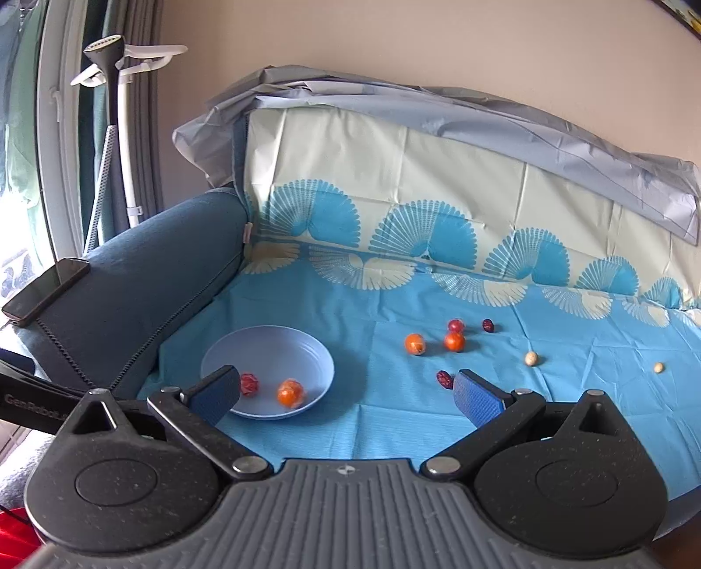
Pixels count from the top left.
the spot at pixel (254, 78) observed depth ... 71.8 cm
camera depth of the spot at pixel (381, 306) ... 67.8 cm
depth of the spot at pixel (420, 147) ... 73.0 cm
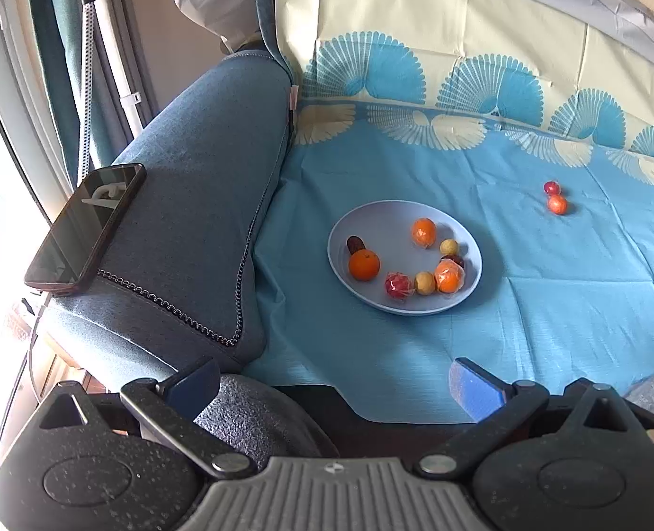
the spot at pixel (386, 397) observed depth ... 33.3 cm
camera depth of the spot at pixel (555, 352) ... 35.1 cm
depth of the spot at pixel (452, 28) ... 59.0 cm
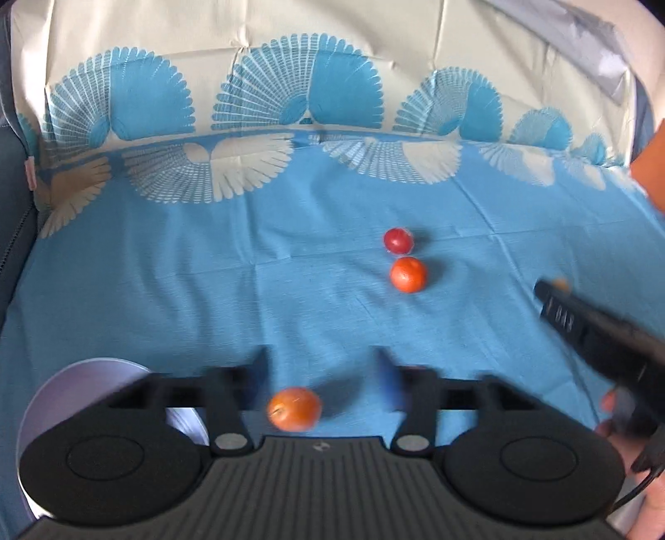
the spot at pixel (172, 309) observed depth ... 27.1 cm
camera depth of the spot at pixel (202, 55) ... 32.5 cm
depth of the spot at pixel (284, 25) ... 32.8 cm
